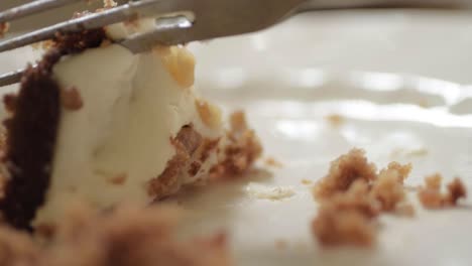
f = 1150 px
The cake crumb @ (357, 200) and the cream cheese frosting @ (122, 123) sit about 31 mm from each other.
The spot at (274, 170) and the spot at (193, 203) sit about 20 mm from each other.
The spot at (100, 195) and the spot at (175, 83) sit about 20 mm from each other.
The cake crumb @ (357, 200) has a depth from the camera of 132 mm.
